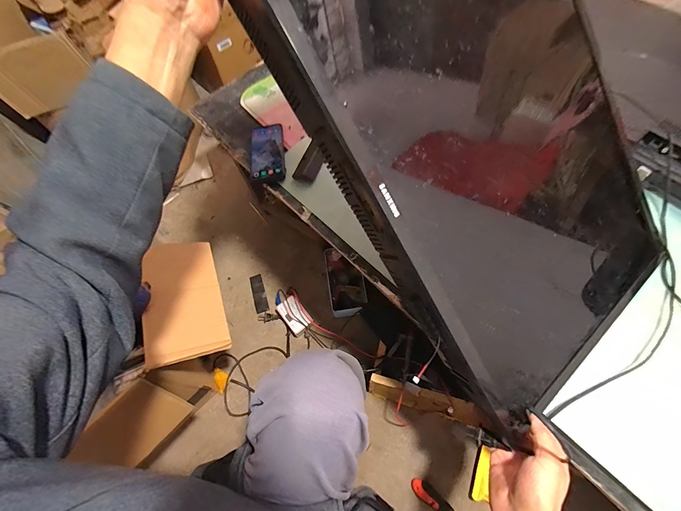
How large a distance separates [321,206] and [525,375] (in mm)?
445

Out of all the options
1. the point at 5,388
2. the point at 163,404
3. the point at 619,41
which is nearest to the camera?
the point at 5,388

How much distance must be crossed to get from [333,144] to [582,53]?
1.256 ft

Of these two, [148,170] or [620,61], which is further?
[620,61]

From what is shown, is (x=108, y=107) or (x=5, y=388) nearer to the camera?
(x=5, y=388)

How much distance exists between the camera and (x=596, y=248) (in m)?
0.437

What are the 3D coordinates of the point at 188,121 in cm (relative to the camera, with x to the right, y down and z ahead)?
(-15.2, -13.4, 30.5)

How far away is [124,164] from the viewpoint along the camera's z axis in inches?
10.70

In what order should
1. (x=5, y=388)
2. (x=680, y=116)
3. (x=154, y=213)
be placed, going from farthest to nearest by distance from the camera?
(x=680, y=116)
(x=154, y=213)
(x=5, y=388)

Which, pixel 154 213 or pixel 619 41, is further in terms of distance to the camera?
pixel 619 41

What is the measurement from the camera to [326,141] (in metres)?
0.324

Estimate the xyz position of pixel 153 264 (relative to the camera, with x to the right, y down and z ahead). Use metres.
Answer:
(-0.356, 0.017, 0.579)

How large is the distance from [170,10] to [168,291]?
44.8 cm

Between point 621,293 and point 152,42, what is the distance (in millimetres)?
666

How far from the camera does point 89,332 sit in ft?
0.809

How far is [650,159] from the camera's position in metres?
0.544

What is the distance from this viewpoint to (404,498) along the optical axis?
0.628 m

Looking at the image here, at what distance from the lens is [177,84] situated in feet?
0.958

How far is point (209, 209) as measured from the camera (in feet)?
3.285

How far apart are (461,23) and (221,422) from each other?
0.865 metres

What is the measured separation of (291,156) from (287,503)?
59.7cm

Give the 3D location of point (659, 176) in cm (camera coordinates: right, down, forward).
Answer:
(56.0, -13.8, 53.5)

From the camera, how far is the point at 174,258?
0.611m
